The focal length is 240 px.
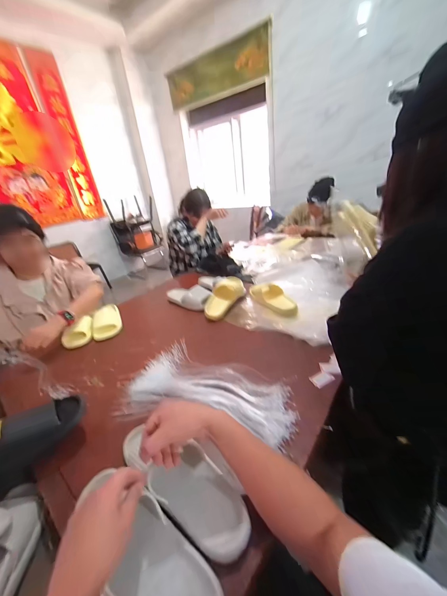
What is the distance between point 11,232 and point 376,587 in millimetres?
1312

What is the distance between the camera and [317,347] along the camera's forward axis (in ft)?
2.181

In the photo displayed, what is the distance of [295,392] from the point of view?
0.566 metres

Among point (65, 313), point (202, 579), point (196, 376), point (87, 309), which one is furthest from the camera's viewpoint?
point (87, 309)

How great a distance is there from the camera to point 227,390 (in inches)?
23.50

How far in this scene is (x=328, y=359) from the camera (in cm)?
65.2

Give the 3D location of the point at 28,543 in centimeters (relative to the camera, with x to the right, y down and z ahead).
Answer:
(-33.7, 42.5, 40.8)

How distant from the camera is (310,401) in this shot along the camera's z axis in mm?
546

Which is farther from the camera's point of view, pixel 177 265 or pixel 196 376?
pixel 177 265

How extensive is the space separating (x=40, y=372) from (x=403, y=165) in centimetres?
105.5

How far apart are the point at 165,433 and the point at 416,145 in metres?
0.627

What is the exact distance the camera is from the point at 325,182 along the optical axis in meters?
1.641

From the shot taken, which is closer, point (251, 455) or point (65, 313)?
point (251, 455)

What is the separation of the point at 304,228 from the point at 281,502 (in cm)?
179.2

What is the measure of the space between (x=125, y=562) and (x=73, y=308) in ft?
2.619

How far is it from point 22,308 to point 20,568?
902mm

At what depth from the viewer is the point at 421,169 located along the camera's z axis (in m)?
0.374

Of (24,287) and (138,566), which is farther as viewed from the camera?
(24,287)

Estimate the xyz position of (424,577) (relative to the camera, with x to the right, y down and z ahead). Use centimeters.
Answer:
(21.5, 29.8, 25.2)

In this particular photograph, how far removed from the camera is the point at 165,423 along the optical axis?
391 mm

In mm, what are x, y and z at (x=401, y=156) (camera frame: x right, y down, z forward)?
(319, -254, 423)

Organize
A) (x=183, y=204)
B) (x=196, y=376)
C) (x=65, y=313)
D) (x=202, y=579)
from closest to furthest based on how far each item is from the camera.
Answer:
(x=202, y=579), (x=196, y=376), (x=65, y=313), (x=183, y=204)

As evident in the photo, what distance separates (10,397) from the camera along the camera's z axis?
66.4cm
